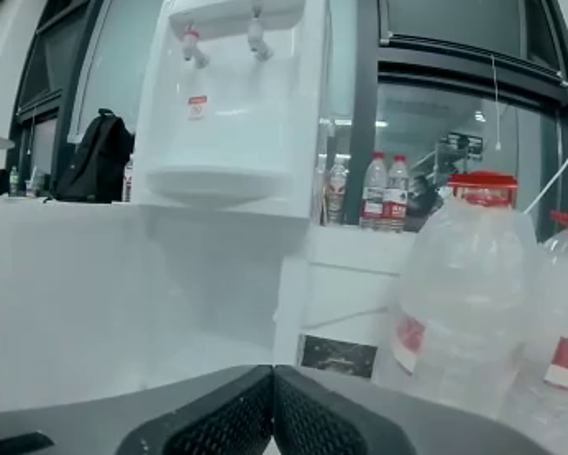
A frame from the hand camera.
**Question:** please estimate depth for point (199, 117)
**Answer:** Looks like 37.4 centimeters.

**Question:** Find the distance between point (391, 117) and the camera.
**Answer:** About 90.4 centimeters.

**Question:** What distance separates point (92, 268) from the camera?
**Answer:** 31.4 centimeters from the camera.

**Question:** what is distance of point (89, 133) to the camera
**Answer:** About 99.8 centimeters.

**Question:** Point (396, 128) further away than point (365, 306)?
**Answer:** yes

**Question:** Checking: how far is point (59, 248) from my camera right now?
**Answer:** It's about 26.8 centimeters away.

**Question:** Straight-line distance, point (92, 268) to point (89, 133)?
**Answer:** My estimate is 109.3 centimeters.

